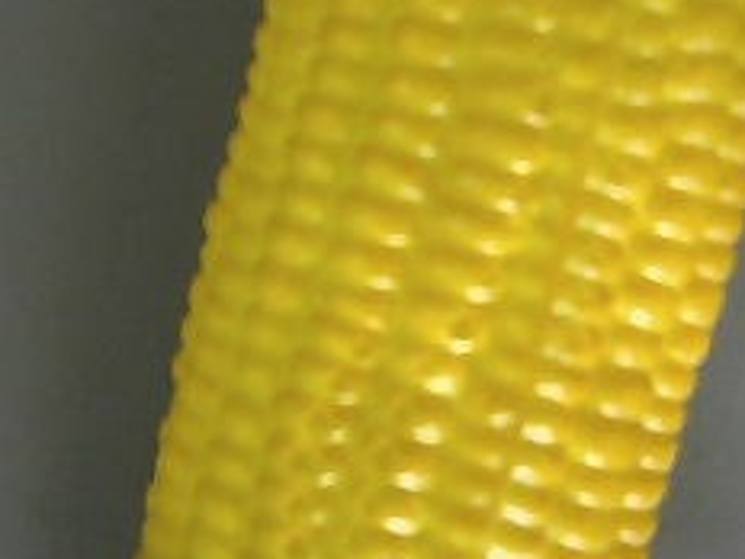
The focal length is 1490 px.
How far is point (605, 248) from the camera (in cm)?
13.1
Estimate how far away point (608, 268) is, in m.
0.13
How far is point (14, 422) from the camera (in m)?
0.17
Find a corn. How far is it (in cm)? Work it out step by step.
Pixel: (476, 220)
Edges: (200, 273), (686, 404)
Size in the image = sqrt((686 - 200)^2 + (404 - 273)^2) = 503 px
Physical size: about 4.8 cm
Distance from the camera = focal length * physical size / size in the image = 1490 * 4.8 / 503 = 14.2 cm
